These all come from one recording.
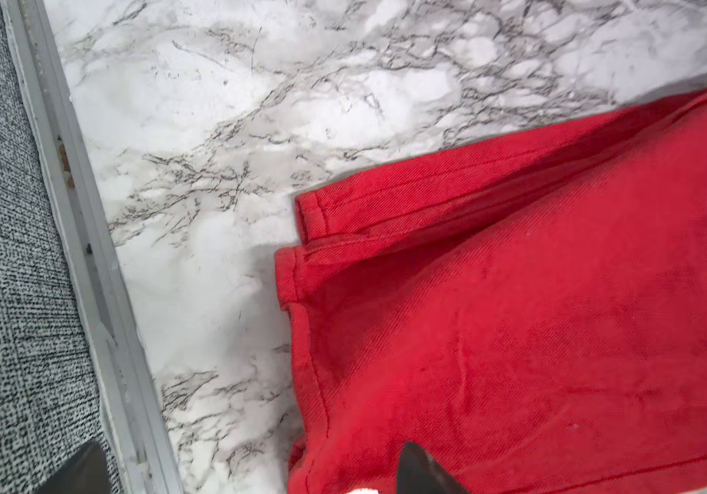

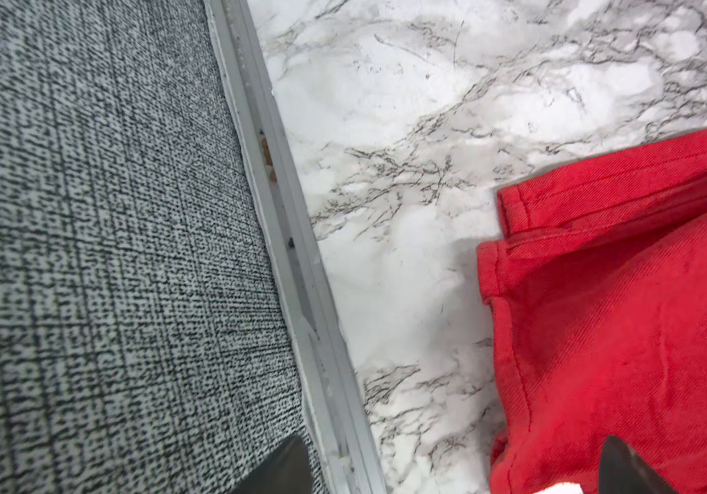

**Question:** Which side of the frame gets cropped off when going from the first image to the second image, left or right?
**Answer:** right

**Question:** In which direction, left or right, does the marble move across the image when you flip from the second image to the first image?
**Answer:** left

